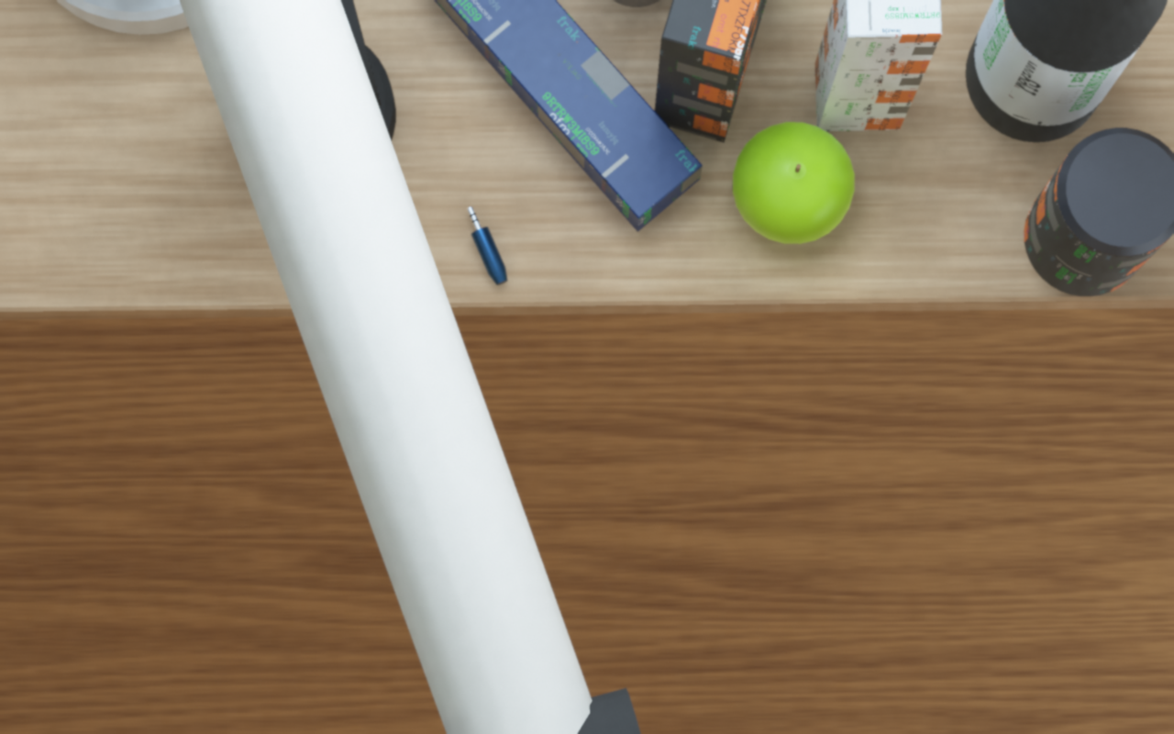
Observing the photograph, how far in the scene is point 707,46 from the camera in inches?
56.58

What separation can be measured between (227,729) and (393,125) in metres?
0.98

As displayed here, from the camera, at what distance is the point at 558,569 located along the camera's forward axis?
246.8 cm

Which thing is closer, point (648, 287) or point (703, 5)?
point (703, 5)

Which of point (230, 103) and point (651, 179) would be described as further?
point (651, 179)

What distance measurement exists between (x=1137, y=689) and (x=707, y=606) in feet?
1.19

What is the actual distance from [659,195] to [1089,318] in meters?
1.01

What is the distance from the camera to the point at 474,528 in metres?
0.98

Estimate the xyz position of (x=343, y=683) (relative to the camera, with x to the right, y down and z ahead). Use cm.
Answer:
(-20.2, 26.2, 245.4)

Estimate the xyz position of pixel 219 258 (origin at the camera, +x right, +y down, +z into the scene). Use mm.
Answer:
(-199, -59, 1599)

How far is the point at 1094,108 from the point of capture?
1.58 m

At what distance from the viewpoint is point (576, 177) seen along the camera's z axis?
1606mm

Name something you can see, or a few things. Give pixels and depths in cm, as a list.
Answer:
- plug (488,250): 158.9 cm
- box (873,61): 146.4 cm

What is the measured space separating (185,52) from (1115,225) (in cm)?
51.3

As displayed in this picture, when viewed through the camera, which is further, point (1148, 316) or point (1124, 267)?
point (1148, 316)

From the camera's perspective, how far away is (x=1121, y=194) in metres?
1.48

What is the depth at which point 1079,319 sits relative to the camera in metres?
2.50

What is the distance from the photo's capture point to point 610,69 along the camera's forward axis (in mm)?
1578
